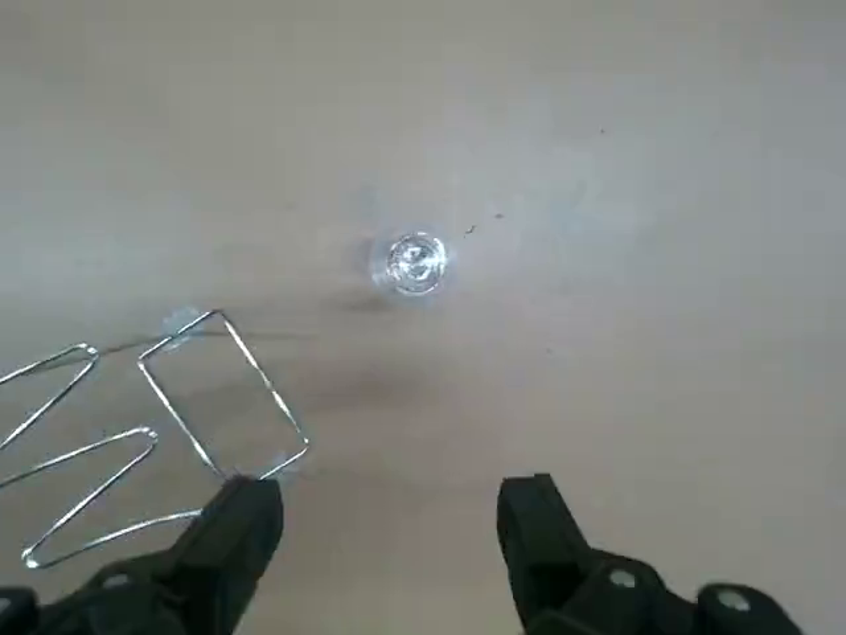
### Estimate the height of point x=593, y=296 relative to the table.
Its height is 0 mm.

